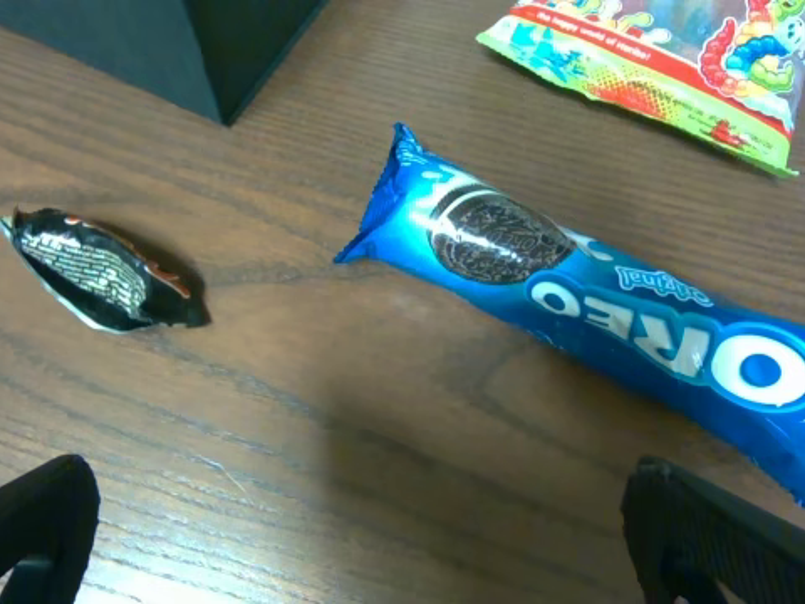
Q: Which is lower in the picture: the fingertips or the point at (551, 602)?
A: the point at (551, 602)
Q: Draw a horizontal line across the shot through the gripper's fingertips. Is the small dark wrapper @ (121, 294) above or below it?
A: above
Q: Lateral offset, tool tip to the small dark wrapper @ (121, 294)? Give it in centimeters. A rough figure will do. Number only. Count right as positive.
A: -8
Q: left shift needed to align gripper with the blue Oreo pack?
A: no
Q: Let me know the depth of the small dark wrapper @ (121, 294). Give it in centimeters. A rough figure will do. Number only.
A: 19
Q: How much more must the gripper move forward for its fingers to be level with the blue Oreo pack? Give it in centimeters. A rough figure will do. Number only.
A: 7
